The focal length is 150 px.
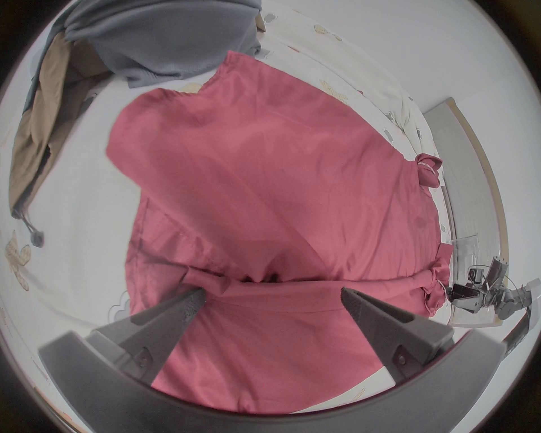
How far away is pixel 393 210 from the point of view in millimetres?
158

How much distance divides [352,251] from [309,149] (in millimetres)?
100

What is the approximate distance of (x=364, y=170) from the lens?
14.4 centimetres

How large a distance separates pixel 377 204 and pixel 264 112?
0.504ft

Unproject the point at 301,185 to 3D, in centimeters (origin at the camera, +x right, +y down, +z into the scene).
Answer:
(2.5, -2.7, 11.8)

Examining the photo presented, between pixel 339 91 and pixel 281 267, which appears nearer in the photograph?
pixel 281 267

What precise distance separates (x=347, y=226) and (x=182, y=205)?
13.2 centimetres

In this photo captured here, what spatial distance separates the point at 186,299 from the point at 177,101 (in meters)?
0.158

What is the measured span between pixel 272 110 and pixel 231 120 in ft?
0.136

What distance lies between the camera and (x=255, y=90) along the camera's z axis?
0.113 meters

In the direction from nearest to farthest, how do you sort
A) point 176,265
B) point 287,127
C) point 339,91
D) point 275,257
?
point 176,265
point 275,257
point 287,127
point 339,91

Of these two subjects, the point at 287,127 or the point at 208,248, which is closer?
the point at 208,248

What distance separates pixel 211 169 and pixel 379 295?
20.3 centimetres

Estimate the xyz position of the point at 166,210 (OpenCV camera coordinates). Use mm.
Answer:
(-66, -5, 81)

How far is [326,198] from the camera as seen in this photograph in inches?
4.88

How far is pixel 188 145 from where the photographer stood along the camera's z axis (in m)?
0.092

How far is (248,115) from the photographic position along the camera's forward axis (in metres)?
0.121

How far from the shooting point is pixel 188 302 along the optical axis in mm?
68

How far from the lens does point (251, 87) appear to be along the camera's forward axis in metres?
0.111

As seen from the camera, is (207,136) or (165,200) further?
(207,136)

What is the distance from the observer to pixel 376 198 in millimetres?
142

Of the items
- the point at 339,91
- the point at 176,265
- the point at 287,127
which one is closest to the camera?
the point at 176,265

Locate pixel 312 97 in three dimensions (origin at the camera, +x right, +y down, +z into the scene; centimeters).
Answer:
(4.4, -12.8, 12.6)
